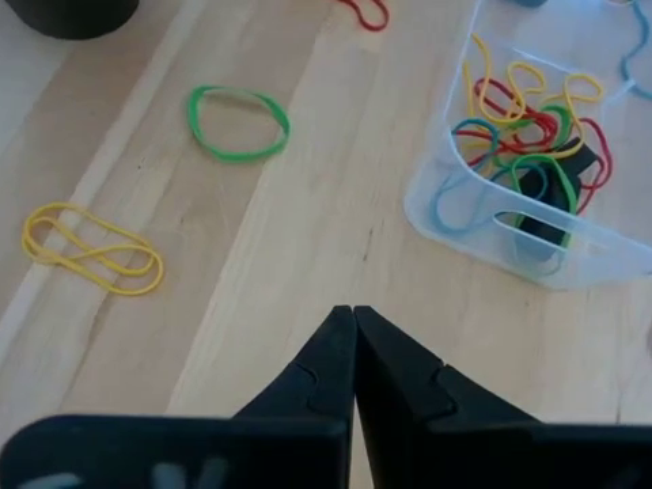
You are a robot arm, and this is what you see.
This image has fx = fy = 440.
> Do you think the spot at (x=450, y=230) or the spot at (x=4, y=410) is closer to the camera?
The spot at (x=4, y=410) is in front.
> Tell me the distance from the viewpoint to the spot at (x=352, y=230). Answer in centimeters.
Maybe 26.4 centimetres.
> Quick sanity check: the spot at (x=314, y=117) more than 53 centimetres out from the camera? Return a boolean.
false
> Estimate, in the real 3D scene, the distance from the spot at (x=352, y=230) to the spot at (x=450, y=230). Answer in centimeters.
Best guess: 5.6 centimetres.
